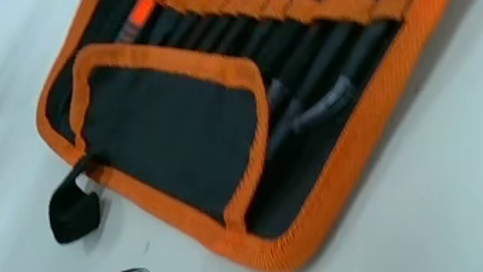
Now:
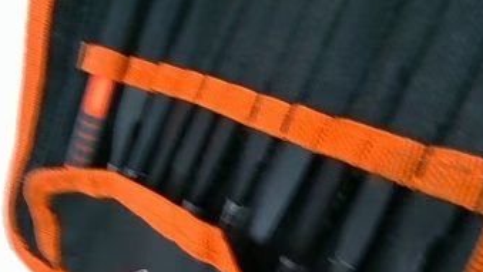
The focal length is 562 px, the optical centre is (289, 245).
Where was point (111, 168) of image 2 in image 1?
[148, 47]
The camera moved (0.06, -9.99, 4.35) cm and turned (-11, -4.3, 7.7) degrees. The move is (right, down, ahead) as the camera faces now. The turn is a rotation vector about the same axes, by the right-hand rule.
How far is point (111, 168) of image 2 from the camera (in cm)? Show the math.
Same point in image 1: (148, 47)
Lens distortion: small
Without the rotation = (148, 47) rotated by (11, 4.3, -7.7) degrees = (147, -59)
Parallax in y = -59 - 168 = -227 px
Pixels from centre = -59 - 245 = -304 px
Depth = (focal length * move down - pixels from centre * move ahead) / parallax = (562 * (-9.99) - (-304) * 4.35) / (-227) = (-5614.38 - (-1322.4)) / (-227) = -4291.98 / (-227) = 18.9 cm
